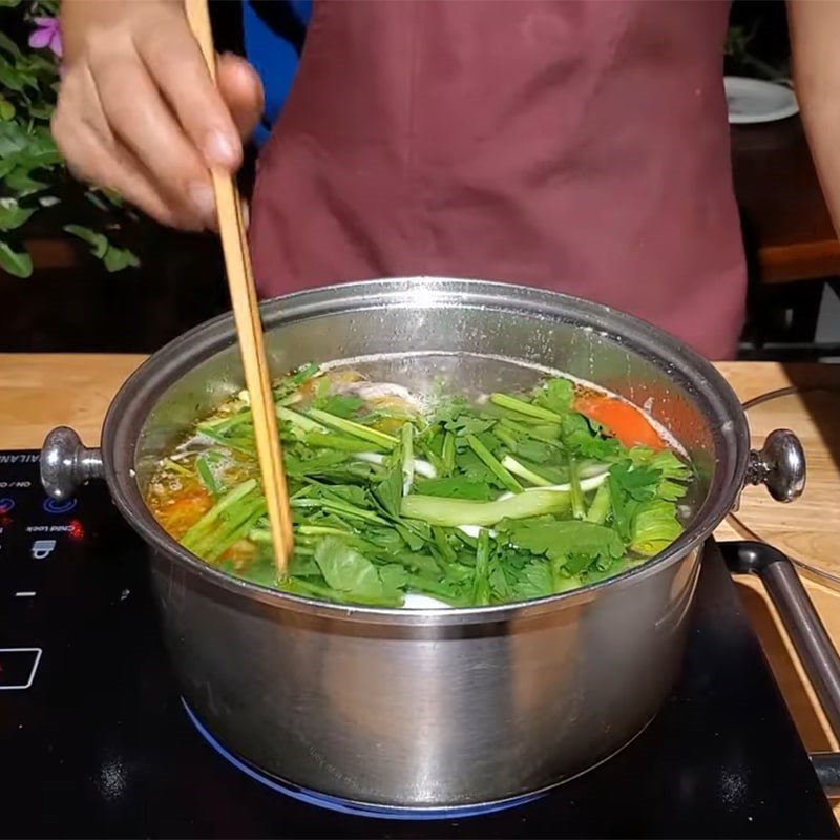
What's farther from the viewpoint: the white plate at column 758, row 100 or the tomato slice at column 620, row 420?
The white plate.
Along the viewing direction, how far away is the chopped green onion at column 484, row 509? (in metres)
0.734 m.
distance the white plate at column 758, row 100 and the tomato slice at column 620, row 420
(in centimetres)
91.6 cm.
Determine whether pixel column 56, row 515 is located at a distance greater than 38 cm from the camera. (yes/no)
Yes.
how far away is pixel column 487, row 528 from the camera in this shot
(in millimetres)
728 mm.
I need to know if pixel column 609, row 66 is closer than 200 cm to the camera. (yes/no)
Yes.
